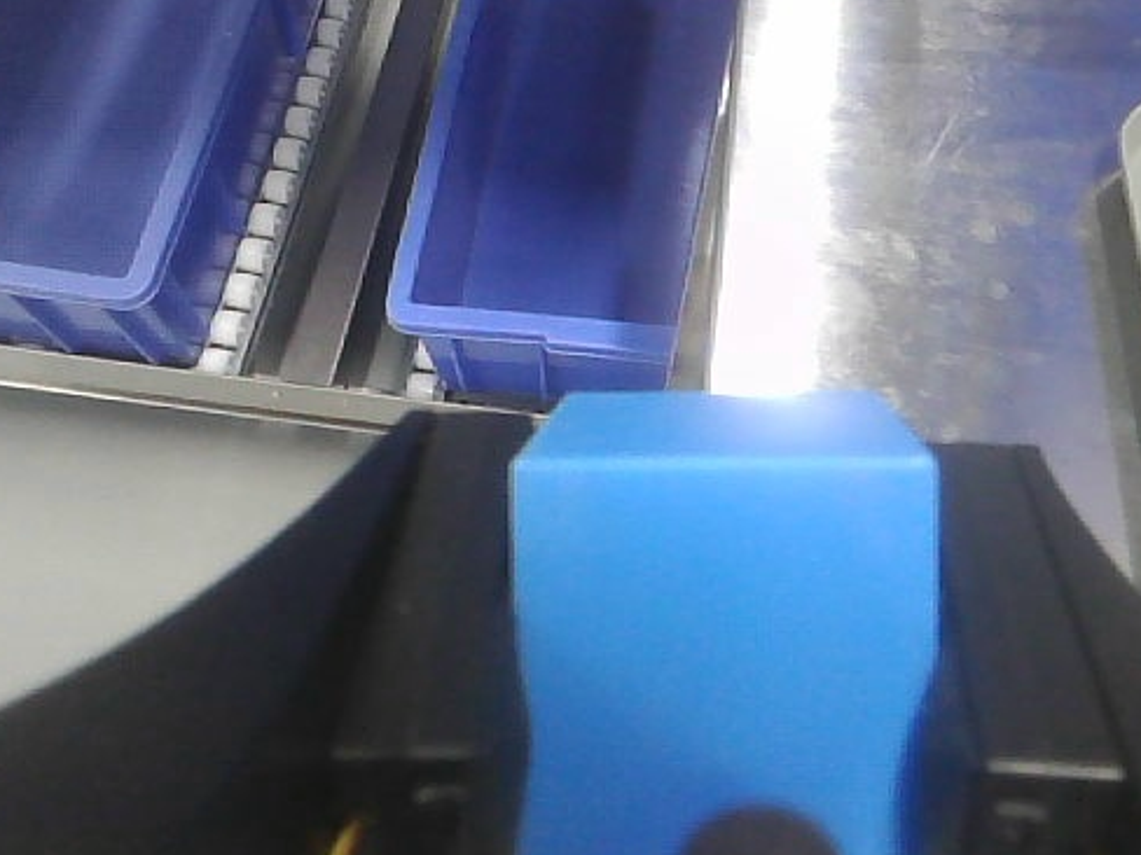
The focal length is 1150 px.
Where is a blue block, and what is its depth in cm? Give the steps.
Pixel: (725, 554)
Opposite edges: (520, 634), (936, 631)
Size in pixels = √((936 − 520)² + (634 − 631)²) = 416 px
Actual size ≈ 3.2 cm
Depth = focal length × actual size ÷ size in pixels = 1150 × 3.2 ÷ 416 = 8.8 cm
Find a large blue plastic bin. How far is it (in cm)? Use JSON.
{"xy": [139, 33], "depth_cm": 115.1}
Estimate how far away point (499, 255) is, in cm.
100.3
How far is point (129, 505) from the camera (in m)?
1.08
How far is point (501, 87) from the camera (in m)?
1.10
